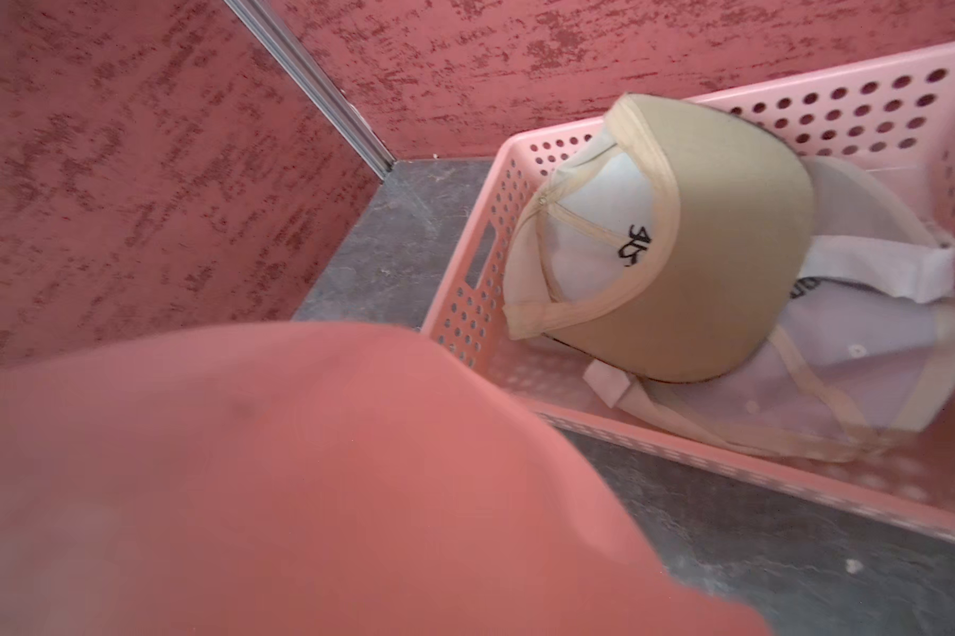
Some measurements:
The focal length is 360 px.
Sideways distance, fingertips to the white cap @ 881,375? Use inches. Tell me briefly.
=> 8 inches to the right, roughly.
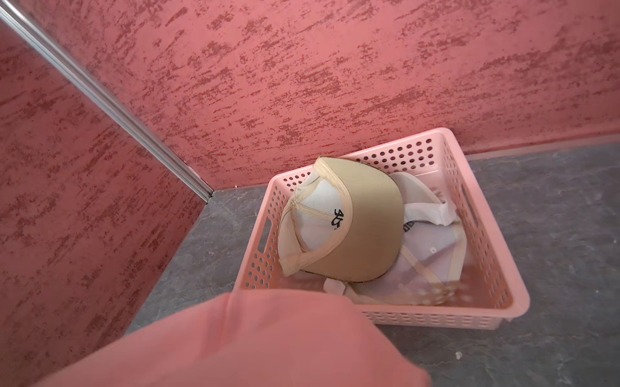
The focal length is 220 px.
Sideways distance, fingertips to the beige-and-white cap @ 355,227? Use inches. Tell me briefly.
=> 3 inches to the right, roughly.
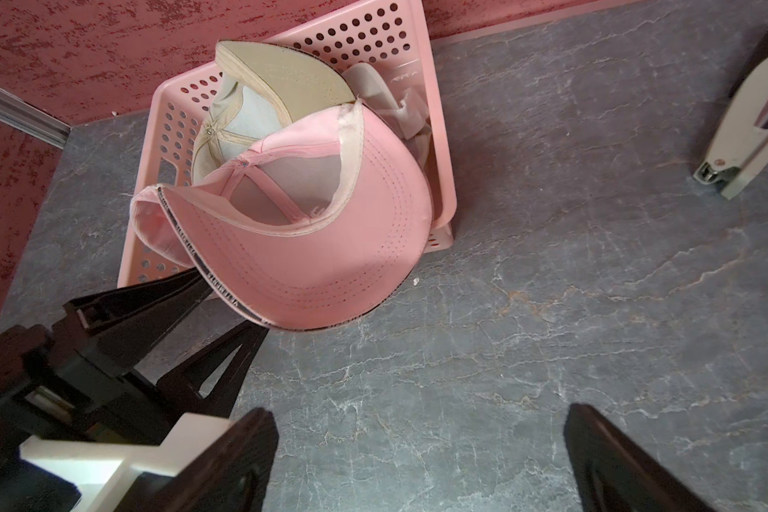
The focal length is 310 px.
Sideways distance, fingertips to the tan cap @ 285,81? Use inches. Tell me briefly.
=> 5 inches to the left, roughly.
